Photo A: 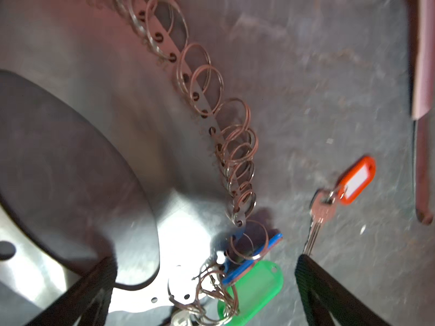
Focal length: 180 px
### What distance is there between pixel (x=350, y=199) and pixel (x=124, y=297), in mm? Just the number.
179

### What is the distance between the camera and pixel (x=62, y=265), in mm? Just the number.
85

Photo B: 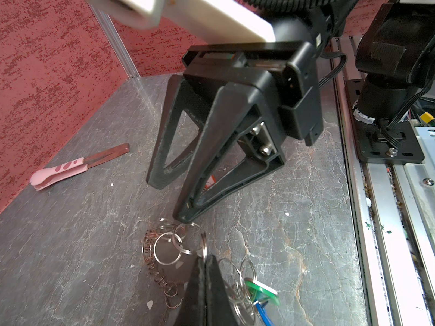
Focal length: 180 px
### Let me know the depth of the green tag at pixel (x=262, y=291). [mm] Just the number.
212

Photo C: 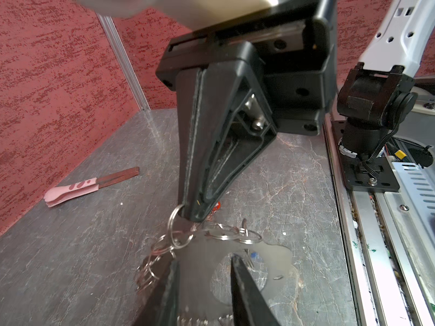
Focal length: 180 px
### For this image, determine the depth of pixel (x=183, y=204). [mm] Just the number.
102

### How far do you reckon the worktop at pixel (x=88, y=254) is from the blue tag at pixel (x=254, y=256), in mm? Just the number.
307

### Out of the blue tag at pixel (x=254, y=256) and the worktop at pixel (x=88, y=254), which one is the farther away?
worktop

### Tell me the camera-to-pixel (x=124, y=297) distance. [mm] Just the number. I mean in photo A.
100

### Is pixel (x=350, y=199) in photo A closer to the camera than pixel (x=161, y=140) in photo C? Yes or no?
Yes

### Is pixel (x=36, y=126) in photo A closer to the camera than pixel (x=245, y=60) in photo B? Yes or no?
Yes

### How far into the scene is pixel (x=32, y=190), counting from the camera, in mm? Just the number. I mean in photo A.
76

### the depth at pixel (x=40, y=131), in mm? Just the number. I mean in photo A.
73

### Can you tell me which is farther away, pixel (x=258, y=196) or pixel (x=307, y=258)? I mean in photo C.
pixel (x=258, y=196)

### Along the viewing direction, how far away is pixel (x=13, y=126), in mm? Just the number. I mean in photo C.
438

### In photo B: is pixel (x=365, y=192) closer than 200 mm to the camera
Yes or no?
No

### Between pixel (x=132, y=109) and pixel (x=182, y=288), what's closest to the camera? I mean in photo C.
pixel (x=182, y=288)

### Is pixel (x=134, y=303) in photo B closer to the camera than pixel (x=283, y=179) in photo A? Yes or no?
No

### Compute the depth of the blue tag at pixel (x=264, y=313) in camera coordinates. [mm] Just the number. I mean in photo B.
207

